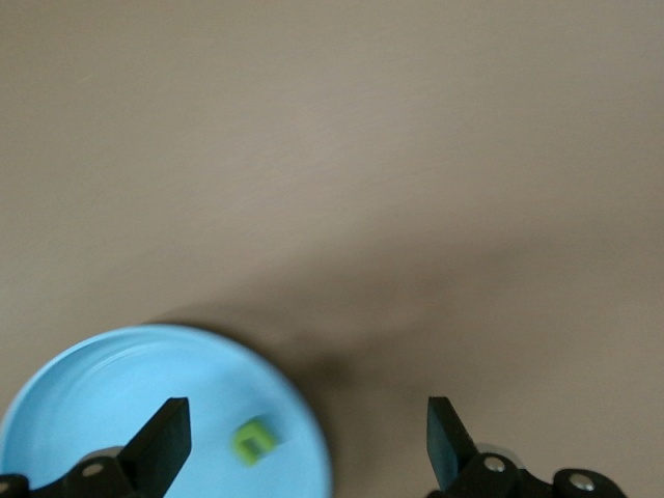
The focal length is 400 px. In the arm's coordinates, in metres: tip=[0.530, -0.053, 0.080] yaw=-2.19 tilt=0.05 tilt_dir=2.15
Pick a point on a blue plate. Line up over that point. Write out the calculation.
Blue plate: pixel (84, 405)
Spot straight below the gripper: (321, 332)
Gap right in the image ≈ -0.153 m
Gap up in the image ≈ -0.043 m
Image right, in the arm's axes = (cos(yaw), sin(yaw)) = (cos(-2.19), sin(-2.19)) = (-0.580, -0.814)
Image up, in the arm's axes = (-sin(yaw), cos(yaw)) = (0.814, -0.580)
Move = gap right * image right + gap up * image up = -0.153 * (-0.580, -0.814) + (-0.043) * (0.814, -0.580) = (0.054, 0.149) m
New position = tip + move = (0.530, -0.053) + (0.054, 0.149) = (0.584, 0.096) m
Length of the move = sqrt(0.054^2 + 0.149^2) = 0.158 m
Lined up before moving (within 0.02 m)? 0.158 >= 0.02, so no
